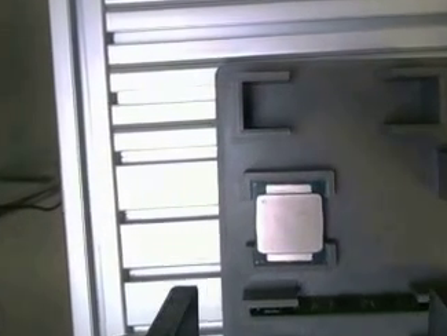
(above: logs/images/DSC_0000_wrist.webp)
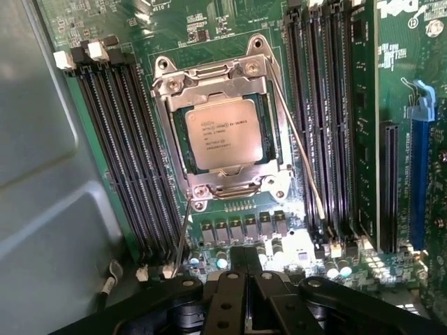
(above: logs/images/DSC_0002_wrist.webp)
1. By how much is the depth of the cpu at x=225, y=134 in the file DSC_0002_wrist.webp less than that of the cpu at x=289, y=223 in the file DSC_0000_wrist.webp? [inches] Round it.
7 inches
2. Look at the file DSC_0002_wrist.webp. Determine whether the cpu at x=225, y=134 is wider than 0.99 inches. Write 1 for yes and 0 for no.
1
